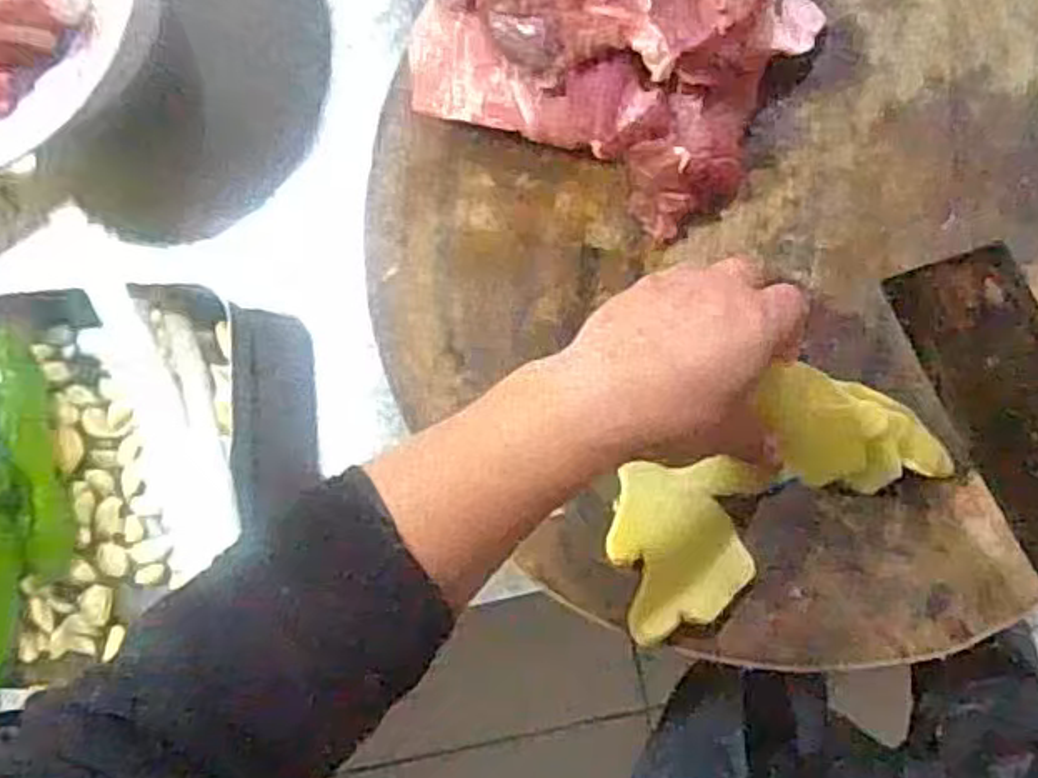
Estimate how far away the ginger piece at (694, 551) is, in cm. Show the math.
Opposite edges: (652, 462), (652, 646)
Real size ~ 9.3 cm
Size in the image = 646 - 462 = 184 px
Focal length ~ 960 px
Depth = focal length * real size / size in the image = 960 * 9.3 / 184 = 48.5 cm
